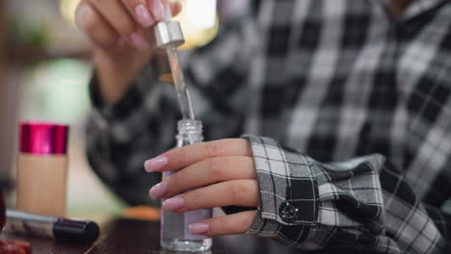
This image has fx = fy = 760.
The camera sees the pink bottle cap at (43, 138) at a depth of 55.6 cm.
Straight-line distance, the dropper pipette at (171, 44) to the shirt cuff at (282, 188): 12.3 cm.
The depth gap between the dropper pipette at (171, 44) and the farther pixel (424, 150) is 15.3 cm.
